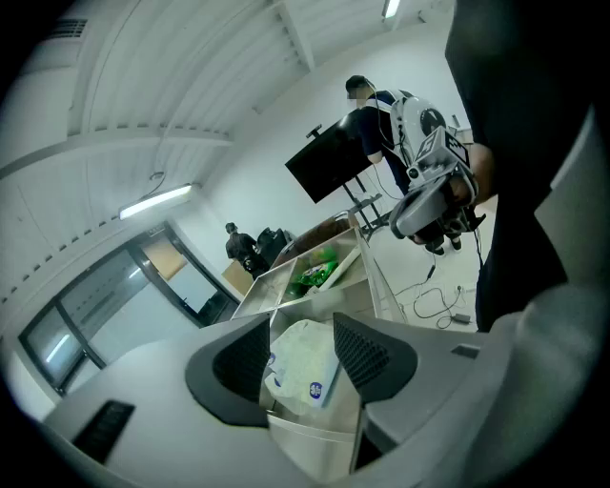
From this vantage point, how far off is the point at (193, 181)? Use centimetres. Maybe 273.1 centimetres.
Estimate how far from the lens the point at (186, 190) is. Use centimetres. 207.3 centimetres, roughly.
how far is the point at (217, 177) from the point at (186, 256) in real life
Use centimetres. My estimate is 189.1 centimetres.
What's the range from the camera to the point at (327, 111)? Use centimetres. Depth: 193.7 centimetres.
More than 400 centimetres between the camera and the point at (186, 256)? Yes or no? no
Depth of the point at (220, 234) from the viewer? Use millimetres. 3255 millimetres.
